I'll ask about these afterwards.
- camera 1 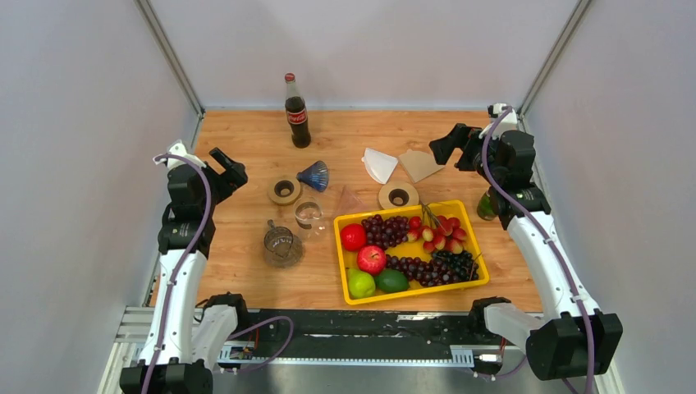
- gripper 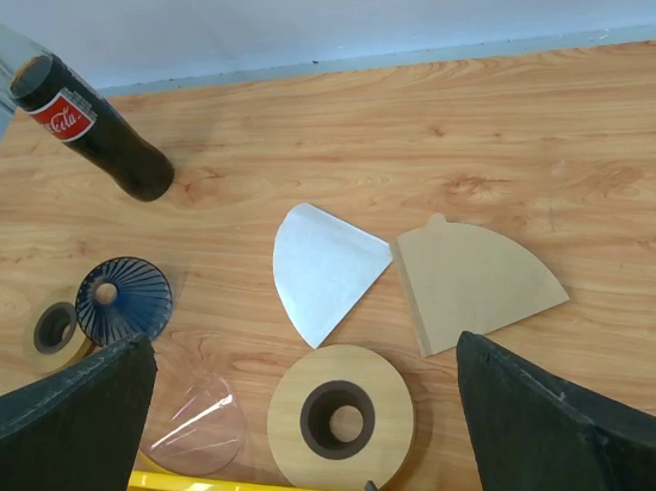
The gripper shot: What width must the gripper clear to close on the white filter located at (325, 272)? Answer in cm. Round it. 10 cm.
